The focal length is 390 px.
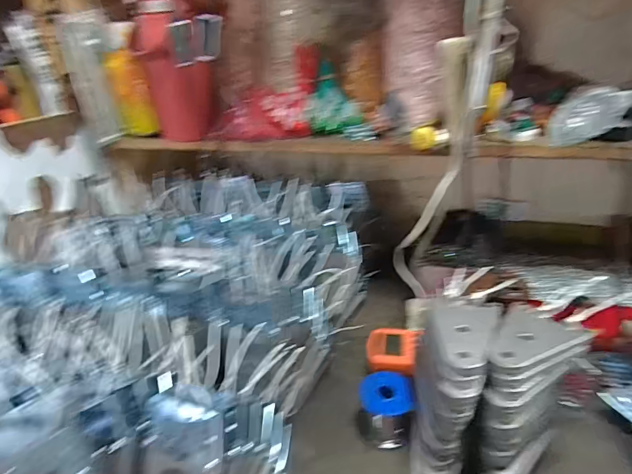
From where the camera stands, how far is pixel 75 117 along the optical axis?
2.015 ft

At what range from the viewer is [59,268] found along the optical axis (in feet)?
1.556

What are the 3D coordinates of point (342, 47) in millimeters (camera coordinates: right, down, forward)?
(40, -292, 593)

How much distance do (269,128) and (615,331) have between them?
0.587 meters

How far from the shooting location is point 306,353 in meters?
0.510

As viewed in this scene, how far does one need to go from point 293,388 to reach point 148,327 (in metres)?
0.190

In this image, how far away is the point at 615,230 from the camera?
74.6cm

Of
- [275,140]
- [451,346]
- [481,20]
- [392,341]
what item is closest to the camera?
[451,346]

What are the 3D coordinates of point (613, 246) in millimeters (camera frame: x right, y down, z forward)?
(580, 19, 751)

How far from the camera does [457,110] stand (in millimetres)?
478

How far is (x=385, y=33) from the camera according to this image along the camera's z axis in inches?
22.68

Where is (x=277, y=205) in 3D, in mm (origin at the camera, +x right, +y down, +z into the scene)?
(-58, -47, 573)

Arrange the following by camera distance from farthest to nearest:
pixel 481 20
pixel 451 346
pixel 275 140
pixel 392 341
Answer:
pixel 275 140, pixel 392 341, pixel 481 20, pixel 451 346

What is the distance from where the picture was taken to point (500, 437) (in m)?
0.346

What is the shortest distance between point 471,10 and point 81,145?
1.955 ft

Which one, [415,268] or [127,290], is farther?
[415,268]

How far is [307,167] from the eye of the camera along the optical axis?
2.420 ft

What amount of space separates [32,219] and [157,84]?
0.890ft

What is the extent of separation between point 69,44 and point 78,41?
0.053ft

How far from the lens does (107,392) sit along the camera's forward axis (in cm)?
30.1

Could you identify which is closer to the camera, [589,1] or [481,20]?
[481,20]

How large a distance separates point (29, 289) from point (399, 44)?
59.3cm
